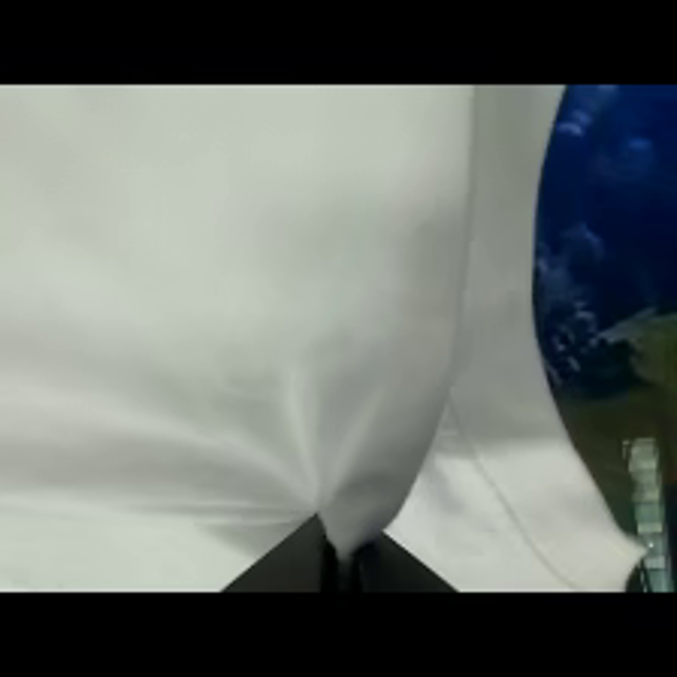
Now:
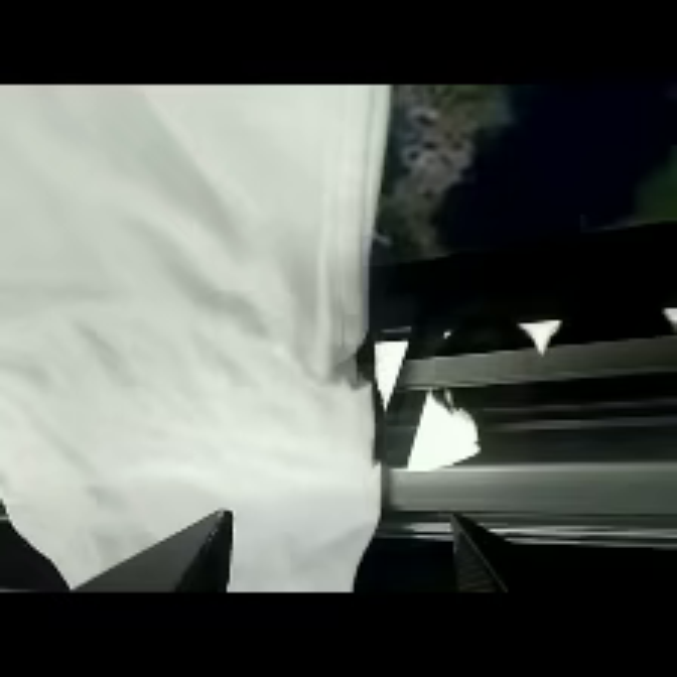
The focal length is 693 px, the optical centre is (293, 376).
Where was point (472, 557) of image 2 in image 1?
on the gripper
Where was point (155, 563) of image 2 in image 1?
on the gripper
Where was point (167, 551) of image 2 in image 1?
on the gripper
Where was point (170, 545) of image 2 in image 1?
on the gripper
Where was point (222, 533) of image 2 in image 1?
on the gripper
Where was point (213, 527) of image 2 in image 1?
on the gripper
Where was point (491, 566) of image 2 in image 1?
on the gripper
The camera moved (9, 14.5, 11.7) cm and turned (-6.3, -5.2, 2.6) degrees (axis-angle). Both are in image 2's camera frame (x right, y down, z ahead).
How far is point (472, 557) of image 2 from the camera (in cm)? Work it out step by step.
Match in image 1: it moves with the camera, so can't triangulate
Depth by eye: about 14.2 cm
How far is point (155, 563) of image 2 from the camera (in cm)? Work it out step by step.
Match in image 1: it moves with the camera, so can't triangulate
Depth by eye: about 12.7 cm
